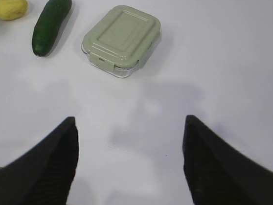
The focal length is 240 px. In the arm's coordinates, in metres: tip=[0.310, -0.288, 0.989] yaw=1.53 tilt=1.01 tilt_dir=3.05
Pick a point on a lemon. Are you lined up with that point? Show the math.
Lemon: pixel (8, 7)
Where the gripper would land if lowered vertically: (113, 199)
Gap right in the image: about -0.200 m
Gap up in the image: about 0.322 m
Image right, in the arm's axes = (cos(yaw), sin(yaw)) = (cos(1.53), sin(1.53)) = (0.041, 0.999)
Image up, in the arm's axes = (-sin(yaw), cos(yaw)) = (-0.999, 0.041)
Move = gap right * image right + gap up * image up = -0.200 * (0.041, 0.999) + 0.322 * (-0.999, 0.041) = (-0.330, -0.187) m
Goal = tip + move = (0.310, -0.288) + (-0.330, -0.187) = (-0.020, -0.475) m
Distance to move = sqrt((-0.330)^2 + (-0.187)^2) = 0.379 m
Lined up (within 0.02 m)? 0.379 >= 0.02, so no
